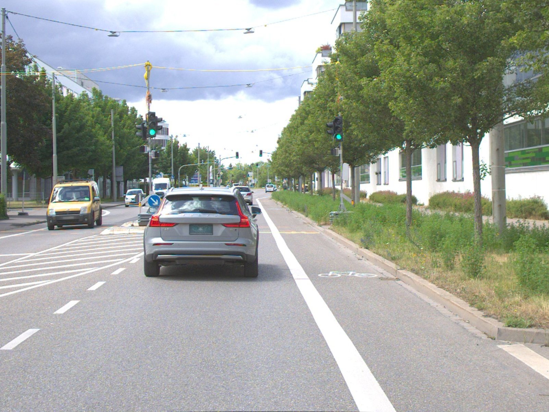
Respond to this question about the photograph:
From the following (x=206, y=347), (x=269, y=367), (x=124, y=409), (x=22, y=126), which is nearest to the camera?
(x=124, y=409)

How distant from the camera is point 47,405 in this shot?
806 cm

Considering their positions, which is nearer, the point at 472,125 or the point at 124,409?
the point at 124,409

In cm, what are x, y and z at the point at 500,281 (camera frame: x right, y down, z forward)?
(297, 99, 1553)

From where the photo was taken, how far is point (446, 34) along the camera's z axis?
21.1 meters

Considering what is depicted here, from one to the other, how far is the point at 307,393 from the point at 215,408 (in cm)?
92

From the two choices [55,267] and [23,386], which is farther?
[55,267]

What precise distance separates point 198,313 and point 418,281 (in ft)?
16.8

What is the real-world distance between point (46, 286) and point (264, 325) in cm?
561

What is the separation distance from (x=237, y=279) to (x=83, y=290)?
120 inches

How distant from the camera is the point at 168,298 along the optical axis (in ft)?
51.3

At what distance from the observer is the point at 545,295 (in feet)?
45.6

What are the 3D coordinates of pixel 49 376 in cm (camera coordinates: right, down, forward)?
(-179, 134, 933)

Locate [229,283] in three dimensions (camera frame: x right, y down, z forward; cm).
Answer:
(-70, 118, 1814)

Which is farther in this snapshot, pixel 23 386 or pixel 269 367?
pixel 269 367

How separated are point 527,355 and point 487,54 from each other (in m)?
12.5

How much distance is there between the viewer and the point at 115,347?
1090 centimetres

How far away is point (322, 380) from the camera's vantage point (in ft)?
30.6

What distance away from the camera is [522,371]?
32.0 ft

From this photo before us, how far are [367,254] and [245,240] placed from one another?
783cm

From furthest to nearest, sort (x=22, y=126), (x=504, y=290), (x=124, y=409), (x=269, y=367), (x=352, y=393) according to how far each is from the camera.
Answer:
1. (x=22, y=126)
2. (x=504, y=290)
3. (x=269, y=367)
4. (x=352, y=393)
5. (x=124, y=409)

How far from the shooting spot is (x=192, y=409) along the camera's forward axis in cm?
803

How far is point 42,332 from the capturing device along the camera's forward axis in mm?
11987
